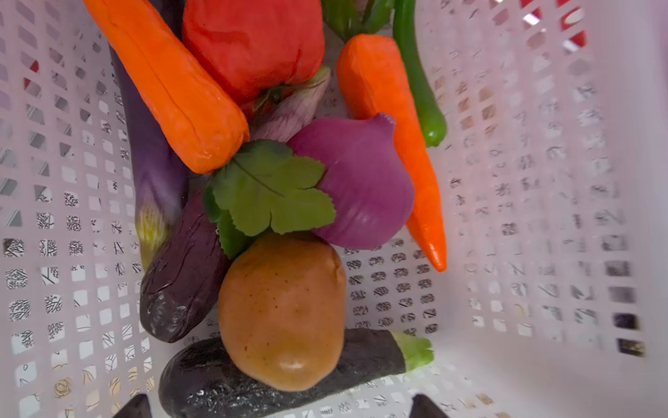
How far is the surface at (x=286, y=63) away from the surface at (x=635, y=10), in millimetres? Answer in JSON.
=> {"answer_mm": 140}
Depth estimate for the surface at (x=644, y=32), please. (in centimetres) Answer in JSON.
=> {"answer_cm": 15.1}
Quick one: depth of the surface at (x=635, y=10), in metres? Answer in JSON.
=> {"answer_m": 0.152}
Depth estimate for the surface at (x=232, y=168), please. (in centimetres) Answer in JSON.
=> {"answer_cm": 14.2}
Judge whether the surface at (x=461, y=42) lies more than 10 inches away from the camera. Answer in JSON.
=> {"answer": false}
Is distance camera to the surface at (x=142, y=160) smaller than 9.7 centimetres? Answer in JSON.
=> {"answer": false}
